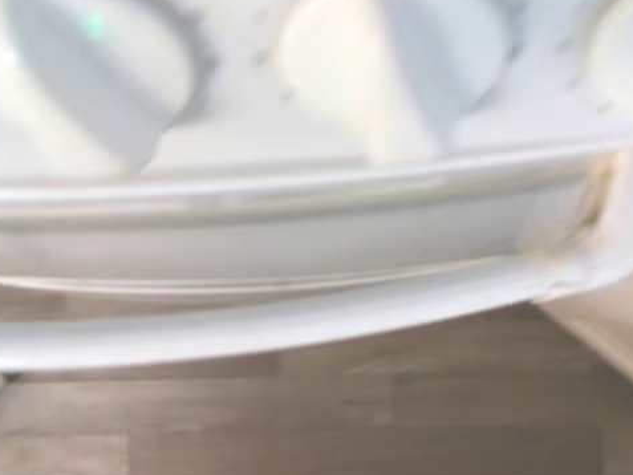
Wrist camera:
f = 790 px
In this picture, how far from the camera is point (485, 350)? Roughly is fine.
Answer: Roughly 1019mm from the viewpoint.
What is the direct line distance between point (201, 329) and point (396, 181)? Roughly is fine.
Answer: ~77mm
Does point (396, 181) or point (352, 449) sit farther from the camera?
Answer: Point (352, 449) is farther.
I wonder if point (443, 442) is further away from the camera than point (420, 4). (yes/no)
Answer: Yes
Measured from the camera, is point (201, 329) farther than point (43, 173)? (yes/no)
Answer: Yes
Distance between point (420, 4) and point (352, 449) please
Roughly is fine.
Answer: Close to 923mm.
